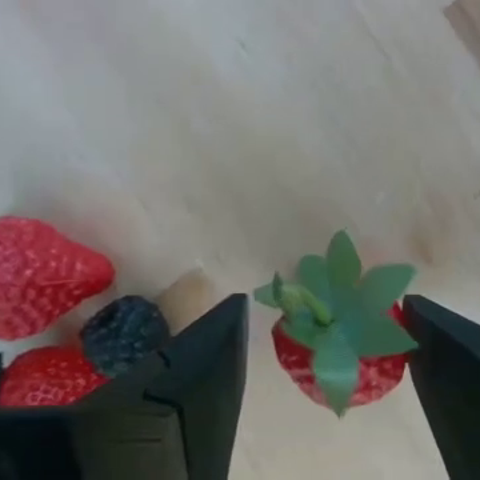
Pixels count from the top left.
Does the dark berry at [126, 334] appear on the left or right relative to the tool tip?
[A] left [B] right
A
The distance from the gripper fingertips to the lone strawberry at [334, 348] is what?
1.5 centimetres
